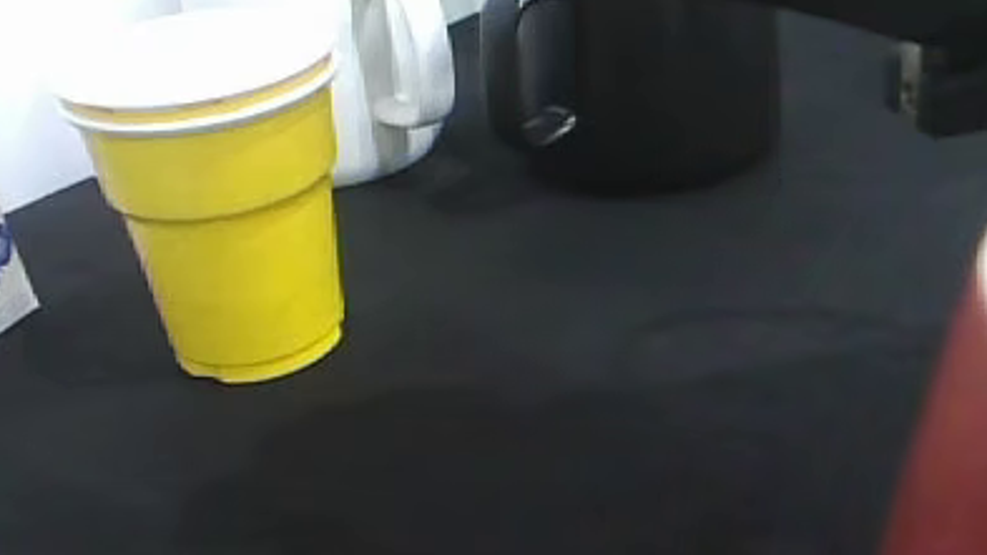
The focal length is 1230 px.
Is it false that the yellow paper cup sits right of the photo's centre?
yes
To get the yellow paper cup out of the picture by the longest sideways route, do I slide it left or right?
right
